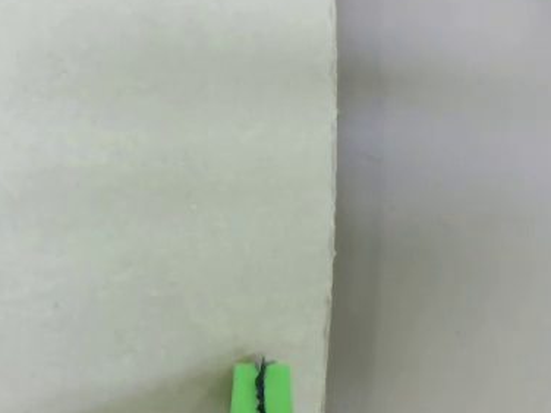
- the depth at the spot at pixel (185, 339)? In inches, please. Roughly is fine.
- 5 in
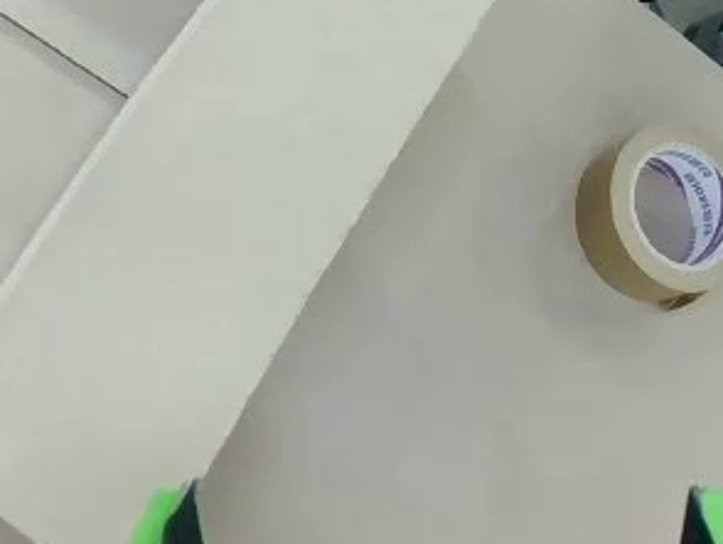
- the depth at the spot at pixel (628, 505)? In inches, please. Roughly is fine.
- 21 in
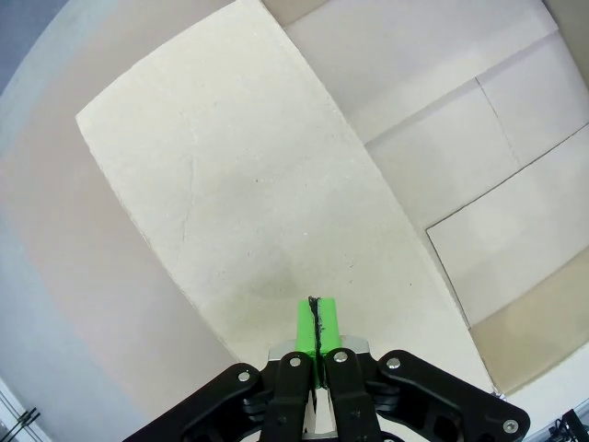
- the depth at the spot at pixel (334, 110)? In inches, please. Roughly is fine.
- 7 in
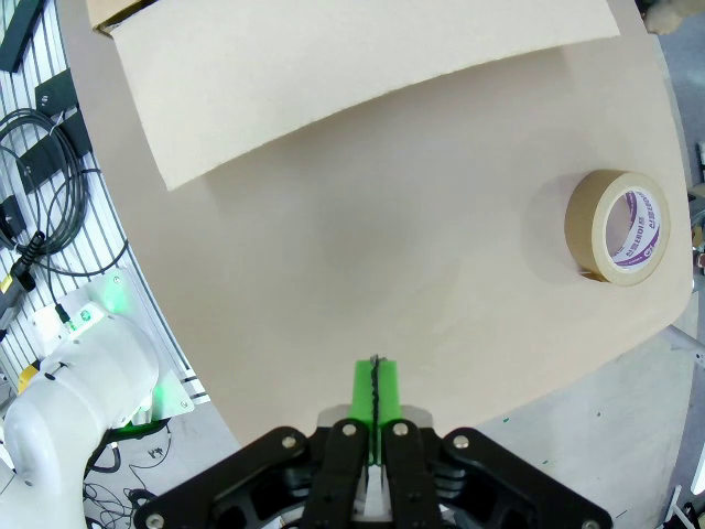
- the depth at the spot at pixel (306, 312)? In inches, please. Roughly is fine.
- 14 in
